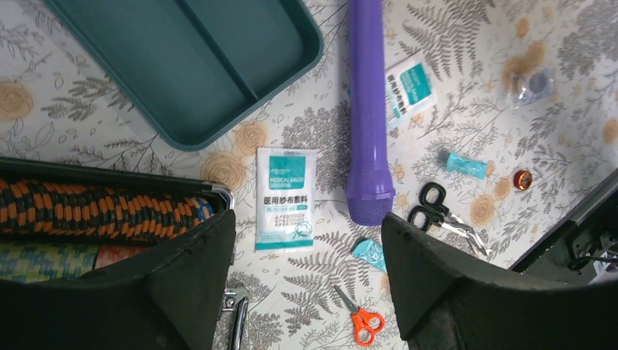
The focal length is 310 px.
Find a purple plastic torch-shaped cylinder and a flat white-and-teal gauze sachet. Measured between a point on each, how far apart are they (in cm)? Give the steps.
Purple plastic torch-shaped cylinder: pixel (369, 109), depth ~ 28.7 cm
Flat white-and-teal gauze sachet: pixel (285, 196), depth ~ 30.5 cm
Gap in the image plane ~ 11.2 cm
Depth gap = 30.5 - 28.7 = 1.8 cm
Straight-line distance = sqrt(gap in the image plane**2 + depth gap**2) = sqrt(11.2**2 + 1.8**2) = 11.3 cm
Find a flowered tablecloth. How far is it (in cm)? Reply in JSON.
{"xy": [452, 87], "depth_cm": 35.4}
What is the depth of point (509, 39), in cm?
37.1
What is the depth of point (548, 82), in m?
0.403
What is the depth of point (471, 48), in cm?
35.4
